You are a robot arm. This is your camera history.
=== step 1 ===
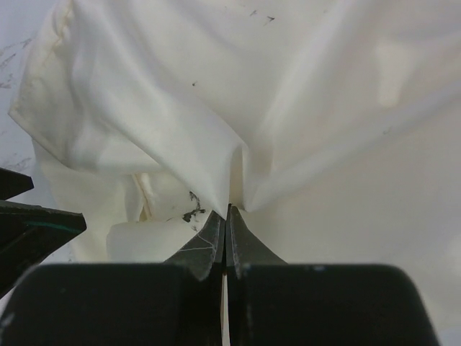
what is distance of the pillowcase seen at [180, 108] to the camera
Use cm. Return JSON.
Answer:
{"answer_cm": 16.7}
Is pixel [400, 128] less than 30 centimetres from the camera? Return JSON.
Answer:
{"answer": true}
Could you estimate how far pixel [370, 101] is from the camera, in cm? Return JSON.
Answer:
{"answer_cm": 19.6}
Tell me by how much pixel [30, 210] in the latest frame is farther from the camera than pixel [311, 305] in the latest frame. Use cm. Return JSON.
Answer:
{"answer_cm": 12.9}
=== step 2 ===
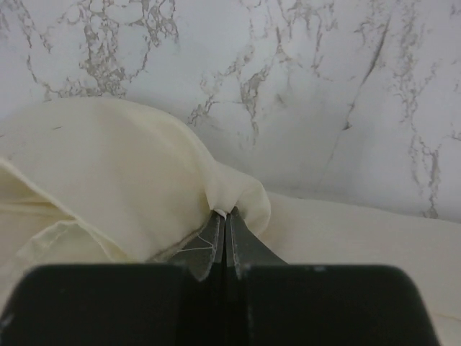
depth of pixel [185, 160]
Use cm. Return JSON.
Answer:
{"answer_cm": 17.1}
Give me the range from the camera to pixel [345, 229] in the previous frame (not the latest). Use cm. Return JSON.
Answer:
{"answer_cm": 22.6}
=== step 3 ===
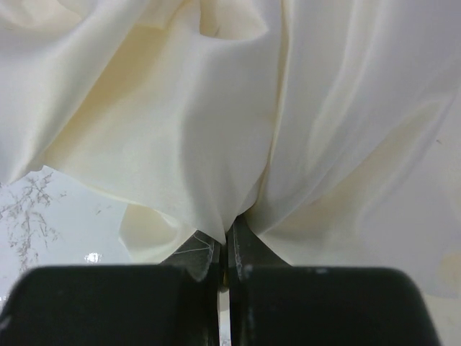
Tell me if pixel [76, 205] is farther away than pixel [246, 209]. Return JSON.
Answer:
{"answer": true}
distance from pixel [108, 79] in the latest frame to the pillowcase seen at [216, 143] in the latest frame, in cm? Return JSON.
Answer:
{"answer_cm": 7.2}
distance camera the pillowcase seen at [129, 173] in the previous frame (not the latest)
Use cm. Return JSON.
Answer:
{"answer_cm": 17.1}
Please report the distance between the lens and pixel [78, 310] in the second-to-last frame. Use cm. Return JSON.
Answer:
{"answer_cm": 3.1}
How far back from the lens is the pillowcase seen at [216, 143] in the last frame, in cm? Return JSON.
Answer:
{"answer_cm": 13.4}
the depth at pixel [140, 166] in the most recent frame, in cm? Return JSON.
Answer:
{"answer_cm": 14.4}
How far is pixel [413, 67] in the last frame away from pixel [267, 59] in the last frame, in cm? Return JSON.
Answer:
{"answer_cm": 8.0}
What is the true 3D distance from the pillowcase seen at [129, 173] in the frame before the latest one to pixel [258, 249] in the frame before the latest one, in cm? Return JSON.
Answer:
{"answer_cm": 11.0}
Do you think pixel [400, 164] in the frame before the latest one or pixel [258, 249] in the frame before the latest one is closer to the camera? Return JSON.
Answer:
{"answer": "pixel [258, 249] in the frame before the latest one"}
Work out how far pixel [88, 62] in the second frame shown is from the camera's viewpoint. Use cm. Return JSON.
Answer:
{"answer_cm": 18.4}
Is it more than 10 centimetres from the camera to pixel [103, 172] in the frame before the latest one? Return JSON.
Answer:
{"answer": true}
